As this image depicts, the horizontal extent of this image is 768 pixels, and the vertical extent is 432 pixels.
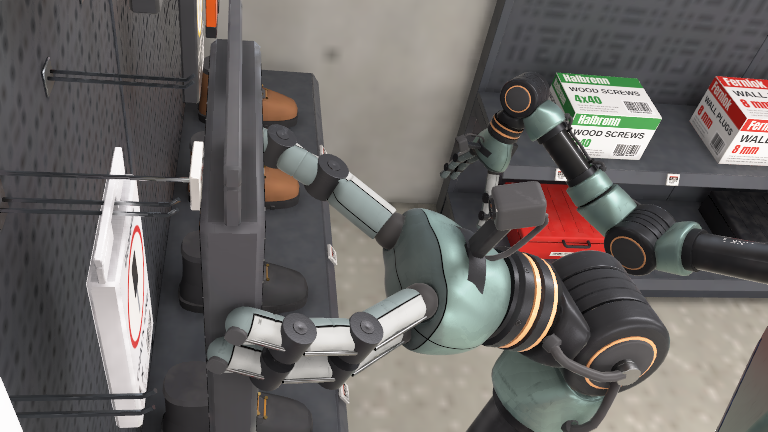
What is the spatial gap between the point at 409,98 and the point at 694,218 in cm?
136.8

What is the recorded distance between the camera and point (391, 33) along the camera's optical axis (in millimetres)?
2406

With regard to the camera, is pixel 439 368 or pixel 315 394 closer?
pixel 315 394

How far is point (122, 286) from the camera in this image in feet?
1.85

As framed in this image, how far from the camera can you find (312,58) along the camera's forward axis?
8.010 ft

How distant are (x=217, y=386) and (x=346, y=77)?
2252 mm

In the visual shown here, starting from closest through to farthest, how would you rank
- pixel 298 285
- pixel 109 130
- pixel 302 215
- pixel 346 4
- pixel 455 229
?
pixel 455 229 → pixel 109 130 → pixel 298 285 → pixel 302 215 → pixel 346 4

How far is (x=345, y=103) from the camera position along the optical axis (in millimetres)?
2596

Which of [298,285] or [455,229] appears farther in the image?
[298,285]

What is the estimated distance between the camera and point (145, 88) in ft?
4.42

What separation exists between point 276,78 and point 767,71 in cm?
180.9

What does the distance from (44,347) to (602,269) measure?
0.56 meters

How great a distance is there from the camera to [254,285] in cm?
28.7

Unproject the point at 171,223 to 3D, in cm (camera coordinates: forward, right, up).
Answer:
(179.3, -54.3, -1.9)

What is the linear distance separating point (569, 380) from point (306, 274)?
1355 mm

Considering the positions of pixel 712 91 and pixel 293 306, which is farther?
pixel 712 91

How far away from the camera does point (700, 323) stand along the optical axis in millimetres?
2799

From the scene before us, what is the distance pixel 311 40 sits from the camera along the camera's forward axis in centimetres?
239.0

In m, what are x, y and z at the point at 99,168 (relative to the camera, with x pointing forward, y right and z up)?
(0.948, -0.384, 0.064)

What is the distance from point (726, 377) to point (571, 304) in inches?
101.23

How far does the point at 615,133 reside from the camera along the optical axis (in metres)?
2.28

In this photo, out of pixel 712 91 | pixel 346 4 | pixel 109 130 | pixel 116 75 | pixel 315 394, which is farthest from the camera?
pixel 712 91

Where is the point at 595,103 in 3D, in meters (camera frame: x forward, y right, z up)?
(2.251, 0.678, 0.361)
